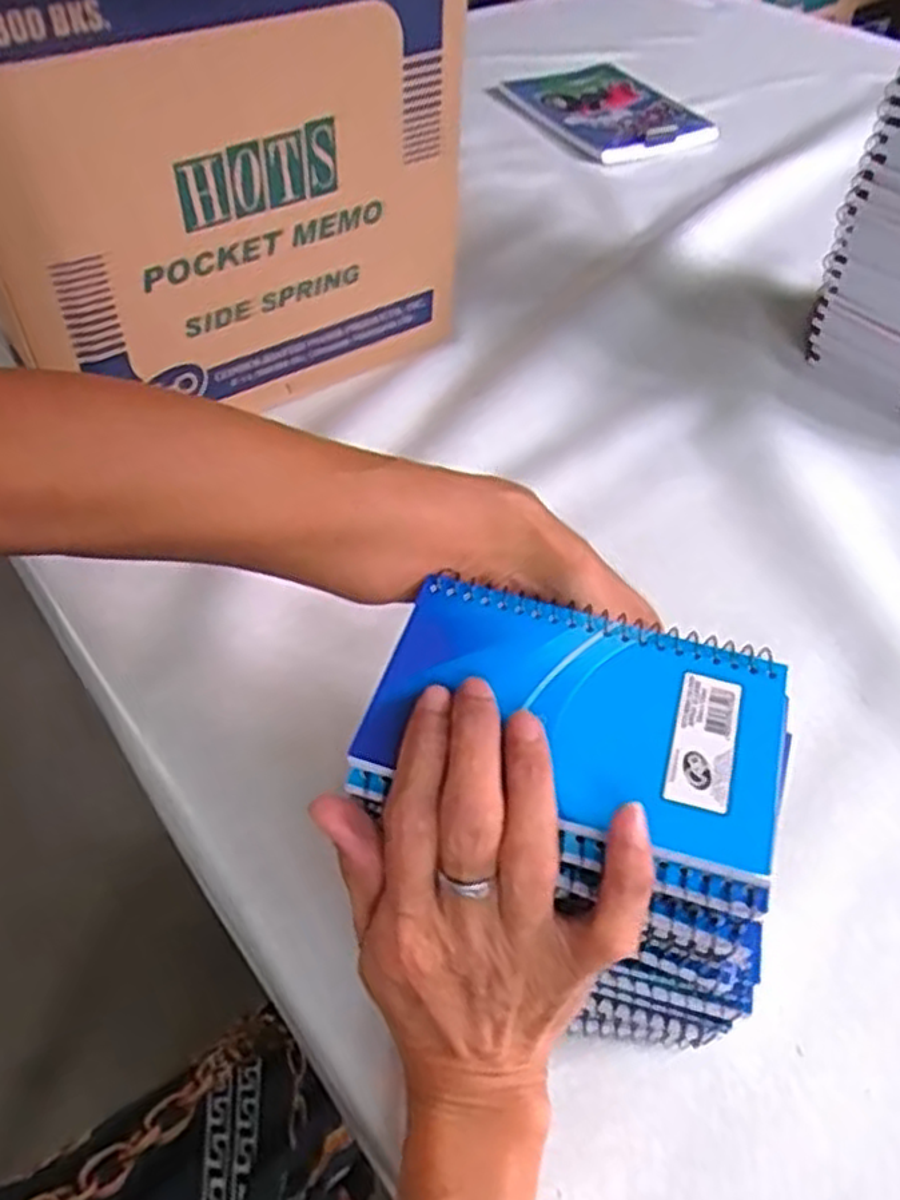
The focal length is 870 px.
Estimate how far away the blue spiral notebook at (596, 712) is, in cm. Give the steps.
Opposite edges: (384, 668), (783, 775)
Real size ≈ 13.6 cm
Apparent size = √((783 − 384)² + (775 − 668)²) = 413 px
Distance = focal length × real size / apparent size = 870 × 13.6 / 413 = 28.6 cm
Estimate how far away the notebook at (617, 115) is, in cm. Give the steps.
Opposite edges: (490, 90), (717, 135)
Real size ≈ 26.3 cm
Apparent size = √((717 − 490)² + (135 − 90)²) = 231 px
Distance = focal length × real size / apparent size = 870 × 26.3 / 231 = 99.1 cm
